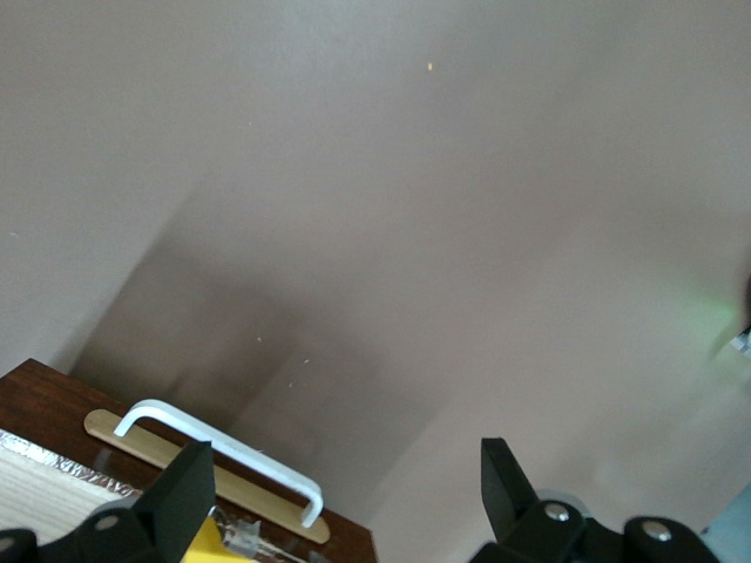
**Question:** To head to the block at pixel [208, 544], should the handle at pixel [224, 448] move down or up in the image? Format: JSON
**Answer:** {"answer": "down"}

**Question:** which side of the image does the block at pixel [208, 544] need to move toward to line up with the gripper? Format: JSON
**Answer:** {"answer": "right"}

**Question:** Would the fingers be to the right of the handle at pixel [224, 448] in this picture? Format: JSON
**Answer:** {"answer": true}

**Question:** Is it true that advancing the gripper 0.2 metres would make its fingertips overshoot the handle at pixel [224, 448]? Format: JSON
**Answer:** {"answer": true}

